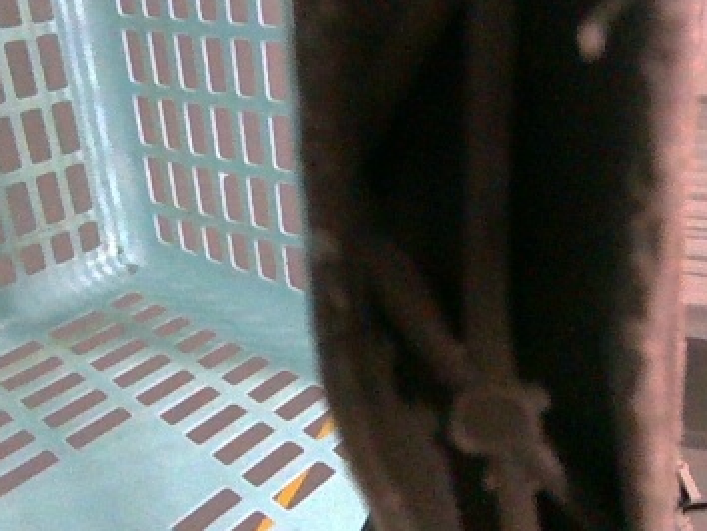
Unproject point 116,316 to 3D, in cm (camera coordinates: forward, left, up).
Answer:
(35.1, 10.2, -2.2)

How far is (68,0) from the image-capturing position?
0.32 m

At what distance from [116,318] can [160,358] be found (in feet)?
0.12

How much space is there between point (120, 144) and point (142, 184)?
0.02 metres

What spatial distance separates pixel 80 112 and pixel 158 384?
121 mm

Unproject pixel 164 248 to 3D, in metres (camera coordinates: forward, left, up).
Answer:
(0.367, 0.085, 0.008)

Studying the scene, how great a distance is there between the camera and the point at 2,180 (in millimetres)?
325

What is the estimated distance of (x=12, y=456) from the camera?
0.28m

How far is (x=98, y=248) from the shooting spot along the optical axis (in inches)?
14.40

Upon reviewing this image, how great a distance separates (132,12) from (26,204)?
9.1 cm

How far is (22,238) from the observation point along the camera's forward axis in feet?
1.11

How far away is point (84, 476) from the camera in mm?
274

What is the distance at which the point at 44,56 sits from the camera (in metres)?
0.32

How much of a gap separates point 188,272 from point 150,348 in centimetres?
4.4

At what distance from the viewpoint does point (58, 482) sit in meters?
0.27

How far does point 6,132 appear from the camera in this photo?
0.32 meters

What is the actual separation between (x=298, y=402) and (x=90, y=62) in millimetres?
166

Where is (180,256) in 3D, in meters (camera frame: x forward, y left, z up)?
(0.363, 0.077, 0.004)
